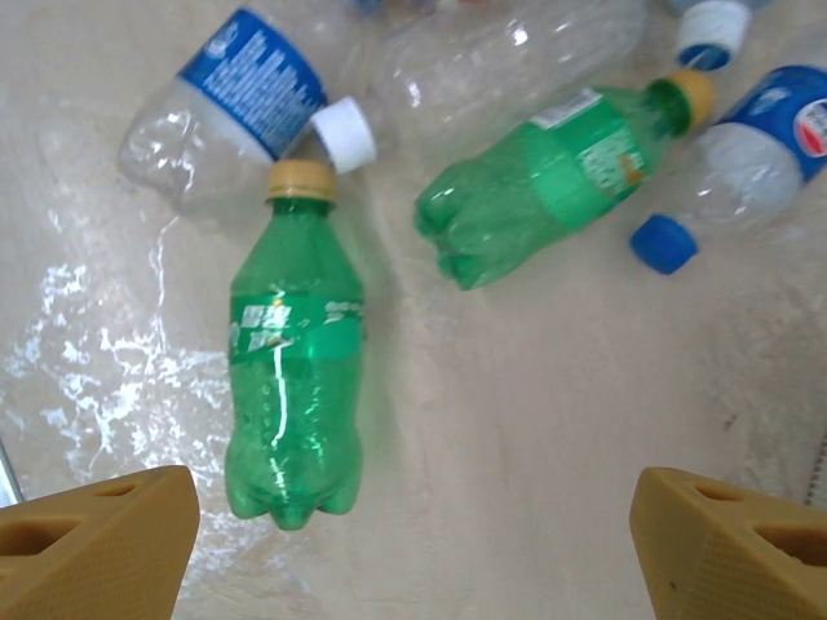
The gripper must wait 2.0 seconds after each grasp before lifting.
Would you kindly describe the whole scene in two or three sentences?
Plastic bottles lie on their sides on a beige, scuffed surface, mostly towards the top of the view. Two are green with yellowish caps, while the others are clear, some with blue labels and with white or blue caps. Two tan gripper fingers reach in from the bottom left and bottom right corners.
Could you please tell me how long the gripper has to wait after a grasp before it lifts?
2.0 seconds
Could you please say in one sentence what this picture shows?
Several plastic drink bottles, some green and some clear, lie on a pale, worn surface in front of a two-fingered gripper.
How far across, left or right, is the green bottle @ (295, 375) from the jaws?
Left by 2.0 inches
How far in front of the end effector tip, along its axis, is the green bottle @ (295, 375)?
4.2 inches
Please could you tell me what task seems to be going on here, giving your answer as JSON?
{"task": "picking up or sorting plastic bottles", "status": "gripper open, nothing held"}
